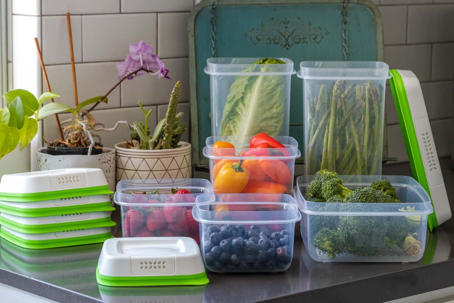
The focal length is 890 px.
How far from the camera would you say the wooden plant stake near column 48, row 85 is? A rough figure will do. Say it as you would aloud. one hundred seventy-one centimetres
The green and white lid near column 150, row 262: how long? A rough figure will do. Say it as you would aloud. sixteen centimetres
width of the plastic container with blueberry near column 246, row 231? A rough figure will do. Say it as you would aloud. fifteen centimetres
